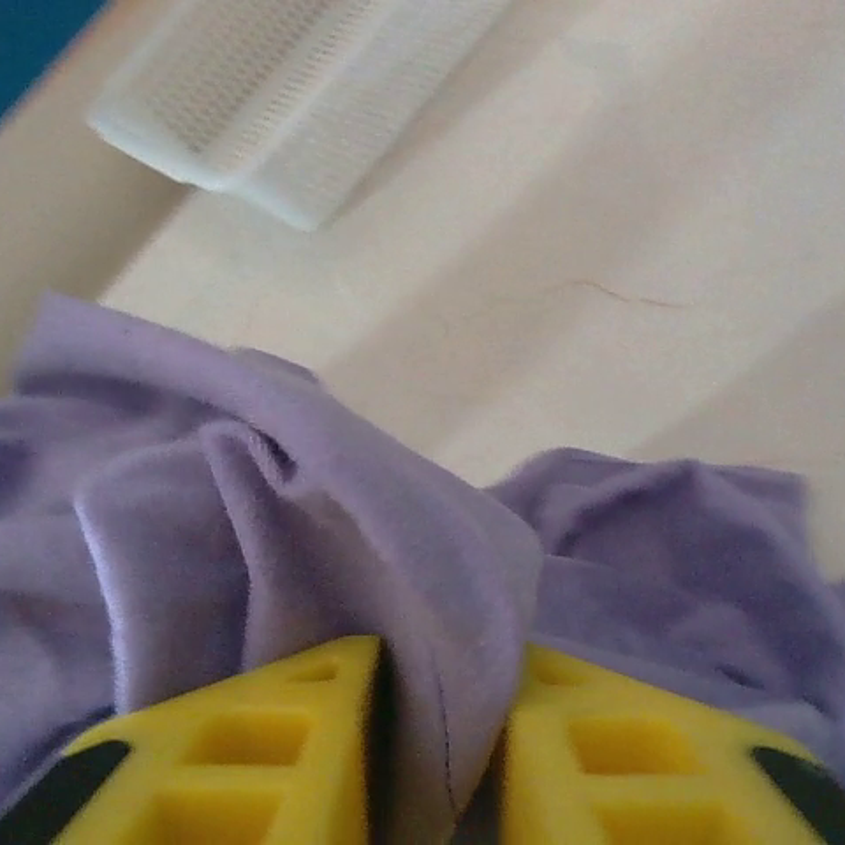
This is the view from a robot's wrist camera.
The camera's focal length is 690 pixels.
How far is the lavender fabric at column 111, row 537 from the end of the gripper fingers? 1.8 in.
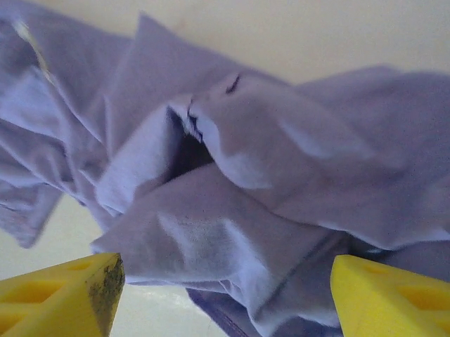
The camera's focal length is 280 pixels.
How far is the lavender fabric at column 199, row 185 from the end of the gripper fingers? 1.8 in.
